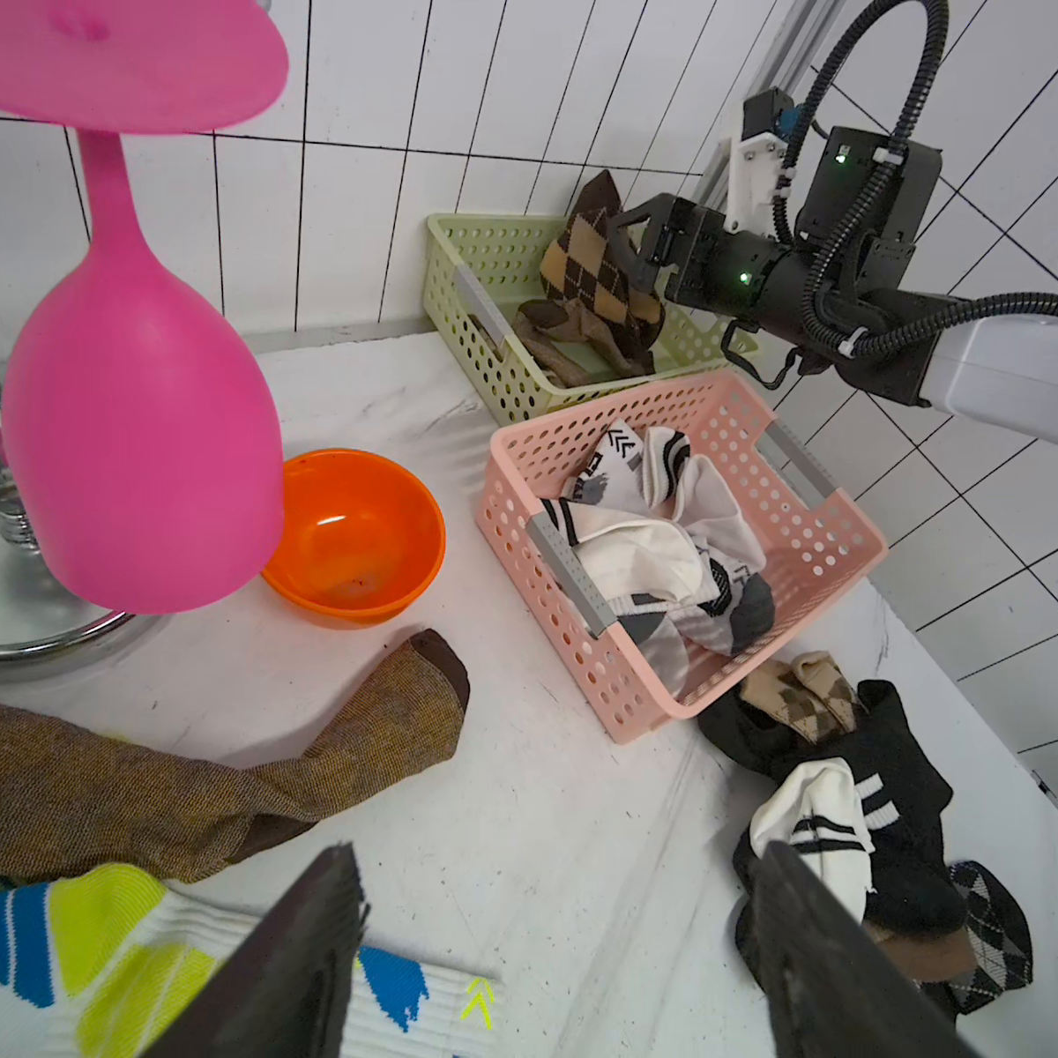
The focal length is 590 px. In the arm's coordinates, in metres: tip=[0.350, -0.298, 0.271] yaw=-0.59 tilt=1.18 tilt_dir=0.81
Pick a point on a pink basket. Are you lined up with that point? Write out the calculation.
Pink basket: pixel (613, 698)
Spot straight below the gripper: (337, 982)
Offset right in the picture ≈ 0.137 m
Offset up in the picture ≈ 0.137 m
Picture right, in the arm's axes = (cos(yaw), sin(yaw)) = (cos(-0.59), sin(-0.59)) = (0.831, -0.556)
Picture up, in the arm's axes = (-sin(yaw), cos(yaw)) = (0.556, 0.831)
Move = offset right × picture right + offset up × picture up = 0.137 × (0.831, -0.556) + 0.137 × (0.556, 0.831) = (0.190, 0.038) m
Target = tip + move = (0.350, -0.298) + (0.190, 0.038) = (0.540, -0.260) m
Length of the move = √(0.190² + 0.038²) = 0.194 m
Lined up (within 0.02 m)? 0.194 ≥ 0.02, so no
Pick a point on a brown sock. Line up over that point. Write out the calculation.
Brown sock: pixel (120, 786)
Spot straight below the gripper: (337, 982)
Offset right in the picture ≈ -0.108 m
Offset up in the picture ≈ 0.059 m
Picture right, in the arm's axes = (cos(yaw), sin(yaw)) = (cos(-0.59), sin(-0.59)) = (0.831, -0.556)
Picture up, in the arm's axes = (-sin(yaw), cos(yaw)) = (0.556, 0.831)
Move = offset right × picture right + offset up × picture up = -0.108 × (0.831, -0.556) + 0.059 × (0.556, 0.831) = (-0.057, 0.109) m
Target = tip + move = (0.350, -0.298) + (-0.057, 0.109) = (0.293, -0.189) m
Length of the move = √((-0.057)² + 0.109²) = 0.123 m
Already lined up (within 0.02 m)? 0.123 ≥ 0.02, so no
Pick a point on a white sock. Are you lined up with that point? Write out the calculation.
White sock: pixel (100, 933)
Spot straight below the gripper: (337, 982)
Offset right in the picture ≈ -0.098 m
Offset up in the picture ≈ 0.011 m
Picture right, in the arm's axes = (cos(yaw), sin(yaw)) = (cos(-0.59), sin(-0.59)) = (0.831, -0.556)
Picture up, in the arm's axes = (-sin(yaw), cos(yaw)) = (0.556, 0.831)
Move = offset right × picture right + offset up × picture up = -0.098 × (0.831, -0.556) + 0.011 × (0.556, 0.831) = (-0.075, 0.064) m
Target = tip + move = (0.350, -0.298) + (-0.075, 0.064) = (0.275, -0.234) m
Length of the move = √((-0.075)² + 0.064²) = 0.099 m
Lined up (within 0.02 m)? 0.099 ≥ 0.02, so no
